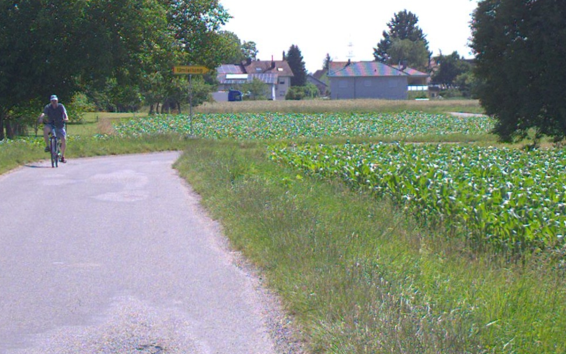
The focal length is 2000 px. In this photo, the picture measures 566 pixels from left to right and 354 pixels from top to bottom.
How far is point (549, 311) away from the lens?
1073 centimetres

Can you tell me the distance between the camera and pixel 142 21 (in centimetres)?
7574

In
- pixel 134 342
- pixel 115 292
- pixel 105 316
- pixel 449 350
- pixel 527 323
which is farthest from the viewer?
pixel 115 292

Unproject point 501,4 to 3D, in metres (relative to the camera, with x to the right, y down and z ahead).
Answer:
(7.47, -5.85, 68.51)

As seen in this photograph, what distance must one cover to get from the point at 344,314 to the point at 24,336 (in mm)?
1958

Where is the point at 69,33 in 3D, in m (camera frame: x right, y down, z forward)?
(-8.20, -5.45, 76.20)

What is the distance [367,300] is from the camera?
11832 mm

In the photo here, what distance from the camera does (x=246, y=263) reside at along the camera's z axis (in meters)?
17.5

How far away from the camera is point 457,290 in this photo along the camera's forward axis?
13.5 meters

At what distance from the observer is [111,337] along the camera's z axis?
12215 mm

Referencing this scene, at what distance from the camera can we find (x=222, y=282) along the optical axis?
15707 millimetres

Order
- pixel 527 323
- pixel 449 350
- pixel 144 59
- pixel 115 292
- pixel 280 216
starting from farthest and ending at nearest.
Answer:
pixel 144 59
pixel 280 216
pixel 115 292
pixel 527 323
pixel 449 350

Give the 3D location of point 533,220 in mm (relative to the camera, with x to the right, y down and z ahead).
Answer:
(2500, 428, 20112)

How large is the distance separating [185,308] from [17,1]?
62654 millimetres

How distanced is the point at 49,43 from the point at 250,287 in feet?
206

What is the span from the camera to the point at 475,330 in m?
10.5

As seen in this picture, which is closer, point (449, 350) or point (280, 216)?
point (449, 350)

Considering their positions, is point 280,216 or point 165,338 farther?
point 280,216

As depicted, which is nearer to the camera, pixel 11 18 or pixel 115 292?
pixel 115 292

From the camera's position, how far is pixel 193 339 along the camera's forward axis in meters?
12.2

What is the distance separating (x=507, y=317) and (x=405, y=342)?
165 centimetres

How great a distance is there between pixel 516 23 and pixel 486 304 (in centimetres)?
5435

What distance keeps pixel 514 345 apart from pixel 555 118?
183 ft
